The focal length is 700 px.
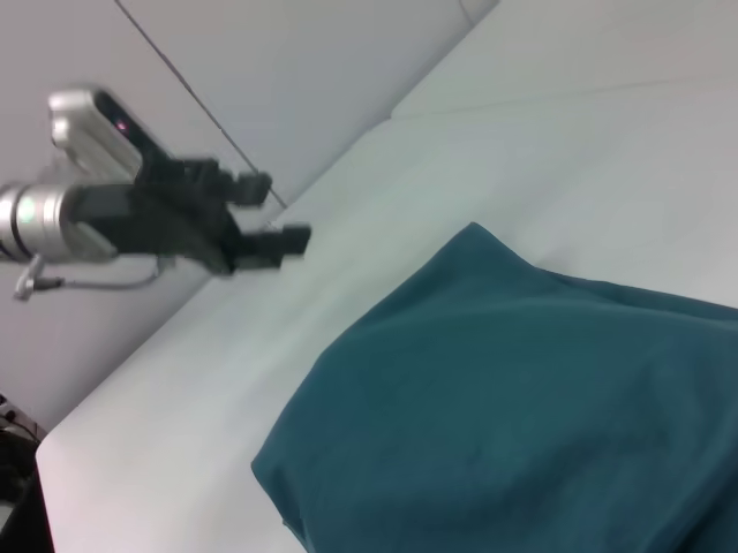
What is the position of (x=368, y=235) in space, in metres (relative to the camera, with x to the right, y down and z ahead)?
(-0.007, -0.044, 0.687)

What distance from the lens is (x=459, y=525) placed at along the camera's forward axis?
315 mm

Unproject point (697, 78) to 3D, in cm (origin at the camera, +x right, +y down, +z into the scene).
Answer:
(24.2, -15.2, 53.2)

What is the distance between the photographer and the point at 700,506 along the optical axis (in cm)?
26.2

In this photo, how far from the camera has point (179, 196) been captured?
1.481ft

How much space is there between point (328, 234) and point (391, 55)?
1.161ft

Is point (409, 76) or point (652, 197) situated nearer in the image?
point (652, 197)

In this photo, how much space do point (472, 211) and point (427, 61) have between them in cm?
48.6

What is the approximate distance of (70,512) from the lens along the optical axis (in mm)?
624

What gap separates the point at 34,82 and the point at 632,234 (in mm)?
671

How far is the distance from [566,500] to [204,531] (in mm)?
281

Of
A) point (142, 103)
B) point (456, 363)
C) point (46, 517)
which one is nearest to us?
point (456, 363)

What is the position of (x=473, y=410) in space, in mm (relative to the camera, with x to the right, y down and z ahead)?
(51, 69, 368)

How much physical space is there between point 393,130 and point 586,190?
0.420 meters

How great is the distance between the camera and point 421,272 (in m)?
0.515

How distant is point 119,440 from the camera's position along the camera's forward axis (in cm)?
68.5

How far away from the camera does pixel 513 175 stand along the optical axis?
1.951ft

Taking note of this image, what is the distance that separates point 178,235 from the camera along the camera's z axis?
464 millimetres

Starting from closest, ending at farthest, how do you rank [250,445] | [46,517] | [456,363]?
[456,363] → [250,445] → [46,517]

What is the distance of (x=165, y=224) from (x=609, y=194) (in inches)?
11.89

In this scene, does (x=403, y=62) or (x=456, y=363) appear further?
(x=403, y=62)

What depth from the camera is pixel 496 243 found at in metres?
0.497
